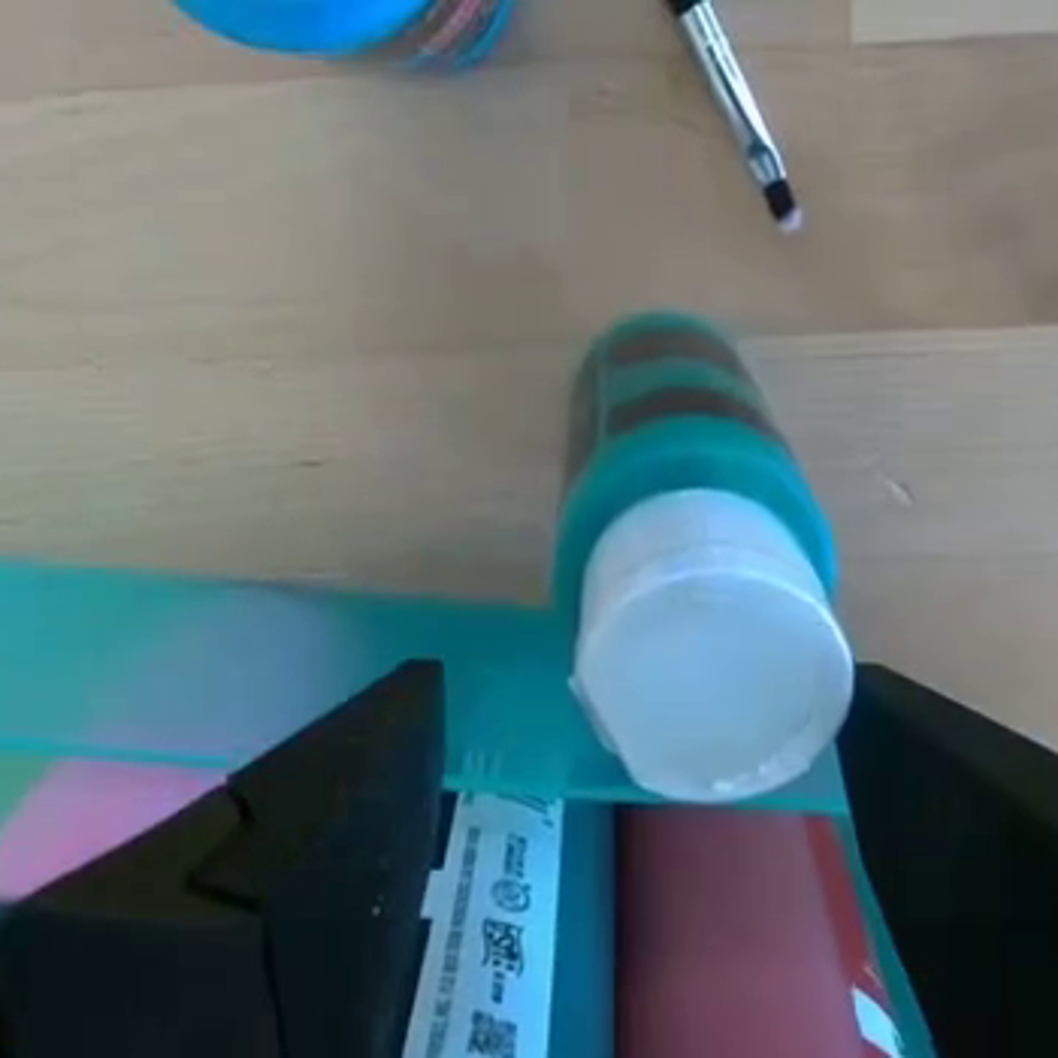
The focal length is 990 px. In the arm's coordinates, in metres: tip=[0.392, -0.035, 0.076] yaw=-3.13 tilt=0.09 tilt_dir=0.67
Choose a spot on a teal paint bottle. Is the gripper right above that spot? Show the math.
Teal paint bottle: at (696, 539)
Going straight down, the gripper lands at: (655, 704)
Offset right in the picture ≈ 0.002 m
Offset up in the picture ≈ 0.024 m
Picture right, in the arm's axes = (cos(yaw), sin(yaw)) = (cos(-3.13), sin(-3.13)) = (-1.000, -0.012)
Picture up, in the arm's axes = (-sin(yaw), cos(yaw)) = (0.012, -1.000)
Move = offset right · picture right + offset up · picture up = 0.002 · (-1.000, -0.012) + 0.024 · (0.012, -1.000) = (-0.002, -0.024) m
Target = tip + move = (0.392, -0.035) + (-0.002, -0.024) = (0.390, -0.059) m
Distance to move = √((-0.002)² + (-0.024)²) = 0.024 m
Lined up (within 0.02 m)? 0.024 ≥ 0.02, so no
